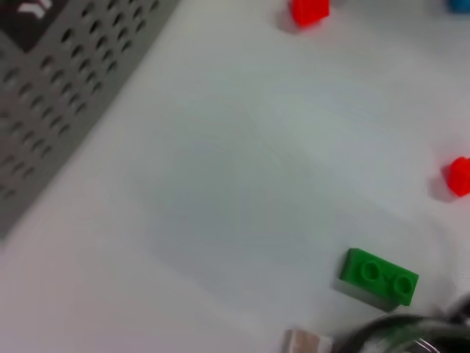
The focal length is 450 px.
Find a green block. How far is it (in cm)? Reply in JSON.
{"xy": [366, 271], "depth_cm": 20.4}
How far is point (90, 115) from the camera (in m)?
0.185
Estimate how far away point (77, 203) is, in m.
0.203
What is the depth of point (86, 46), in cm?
14.6
